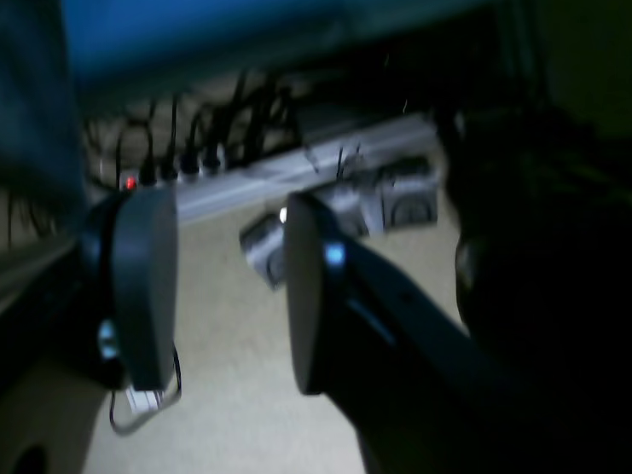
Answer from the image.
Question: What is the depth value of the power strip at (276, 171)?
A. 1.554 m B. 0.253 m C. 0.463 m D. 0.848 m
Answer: D.

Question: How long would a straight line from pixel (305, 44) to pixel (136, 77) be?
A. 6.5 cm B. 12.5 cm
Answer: A.

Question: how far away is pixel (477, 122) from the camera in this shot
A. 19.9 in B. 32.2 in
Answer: B.

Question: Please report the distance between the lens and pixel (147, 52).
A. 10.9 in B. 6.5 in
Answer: B.

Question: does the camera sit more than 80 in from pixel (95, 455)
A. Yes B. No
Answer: B.

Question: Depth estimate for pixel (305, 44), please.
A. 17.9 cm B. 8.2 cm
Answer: A.

